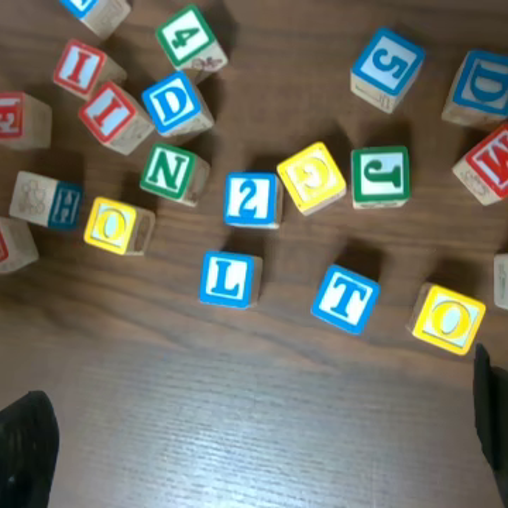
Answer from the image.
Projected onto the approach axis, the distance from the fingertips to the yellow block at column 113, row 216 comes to 19.4 cm.
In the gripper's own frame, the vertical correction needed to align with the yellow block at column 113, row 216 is 2.7 cm down.
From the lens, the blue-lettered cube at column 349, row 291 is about 25.3 cm away.
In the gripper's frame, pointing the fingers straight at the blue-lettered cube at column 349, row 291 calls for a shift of 5.3 cm to the right and 5.4 cm down.
